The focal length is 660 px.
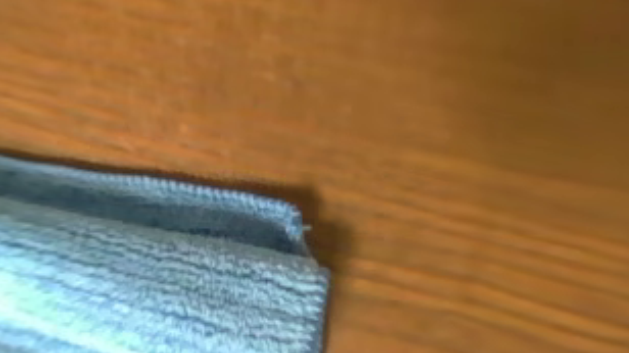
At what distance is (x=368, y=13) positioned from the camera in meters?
0.223

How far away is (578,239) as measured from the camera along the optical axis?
0.741 ft

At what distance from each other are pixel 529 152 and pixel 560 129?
1.1 centimetres

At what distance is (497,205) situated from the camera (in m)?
0.225

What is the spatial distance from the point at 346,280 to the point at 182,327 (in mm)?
56

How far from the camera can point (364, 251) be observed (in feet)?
0.734

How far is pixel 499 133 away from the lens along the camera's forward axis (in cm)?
22.5

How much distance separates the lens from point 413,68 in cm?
22.4

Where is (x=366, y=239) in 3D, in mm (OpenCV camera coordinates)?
(16, 21, 224)

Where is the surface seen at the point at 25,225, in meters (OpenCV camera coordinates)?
(-0.097, 0.016, 0.209)

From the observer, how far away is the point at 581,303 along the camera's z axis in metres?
0.226

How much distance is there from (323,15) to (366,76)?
2.4cm

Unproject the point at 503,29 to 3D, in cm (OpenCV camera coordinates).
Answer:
(5.7, -4.6, 22.5)

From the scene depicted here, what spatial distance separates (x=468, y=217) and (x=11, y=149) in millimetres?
156

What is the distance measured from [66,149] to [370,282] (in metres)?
0.112

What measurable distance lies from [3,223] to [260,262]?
0.088 m

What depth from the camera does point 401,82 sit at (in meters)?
0.224

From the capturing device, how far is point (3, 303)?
211mm
